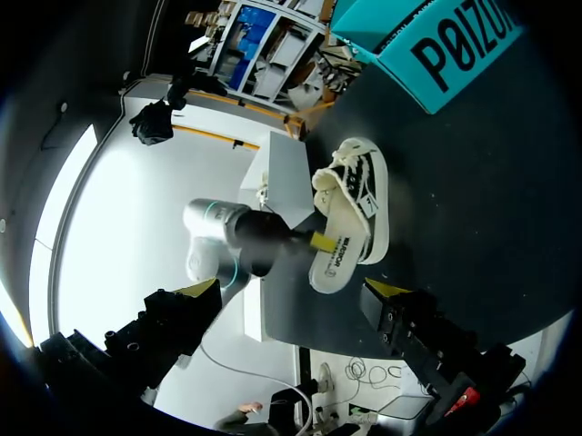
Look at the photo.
- d(the shoe at (355, 209), point (413, 241)): 10.9 cm
- point (323, 148) behind the shoe at (355, 209) (depth): 26.8 cm
- point (413, 241) range from camera: 25.4 cm
- closest between point (190, 192) and point (410, 224): point (410, 224)
- how much farther point (349, 82) is than point (245, 238): 107.3 cm
- point (198, 106) distance from viewpoint: 178.1 cm
